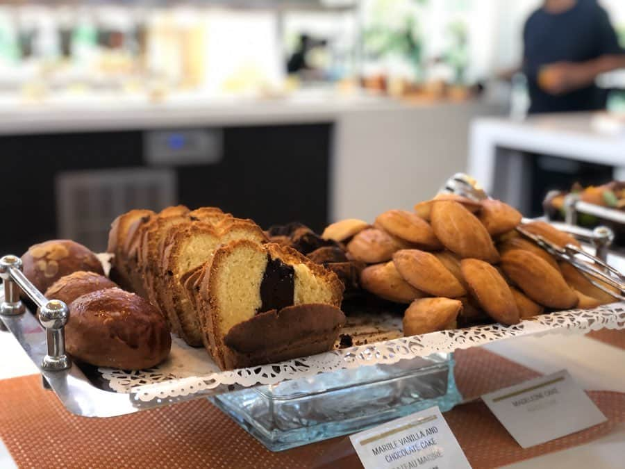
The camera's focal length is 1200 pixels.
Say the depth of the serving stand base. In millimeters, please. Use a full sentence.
The serving stand base appears at a camera distance of 1031 mm.
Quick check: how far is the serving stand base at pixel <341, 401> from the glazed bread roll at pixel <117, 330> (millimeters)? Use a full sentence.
Between the serving stand base at pixel <341, 401> and the glazed bread roll at pixel <117, 330>, the distance is 213 mm.
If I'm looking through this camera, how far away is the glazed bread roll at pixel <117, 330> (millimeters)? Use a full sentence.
The distance between the lens and the glazed bread roll at pixel <117, 330> is 933 mm.
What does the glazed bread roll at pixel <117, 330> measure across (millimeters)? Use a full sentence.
The real-world width of the glazed bread roll at pixel <117, 330> is close to 81 mm.
